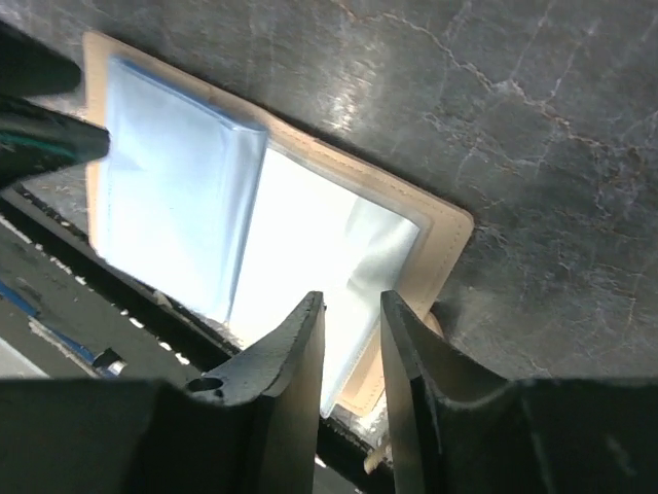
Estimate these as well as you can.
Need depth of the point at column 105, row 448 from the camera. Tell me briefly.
Approximately 3.2 cm.
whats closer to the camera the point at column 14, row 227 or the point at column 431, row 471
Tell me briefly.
The point at column 431, row 471 is closest.
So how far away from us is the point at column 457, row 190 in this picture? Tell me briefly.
It's 13.6 cm away.
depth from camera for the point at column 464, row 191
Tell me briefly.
Around 13.4 cm.
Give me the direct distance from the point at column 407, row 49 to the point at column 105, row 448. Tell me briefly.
12.3 cm
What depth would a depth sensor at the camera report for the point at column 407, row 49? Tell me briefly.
The camera is 12.5 cm from the point at column 407, row 49.
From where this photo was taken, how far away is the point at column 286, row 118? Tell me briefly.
I'd say 15.3 cm.
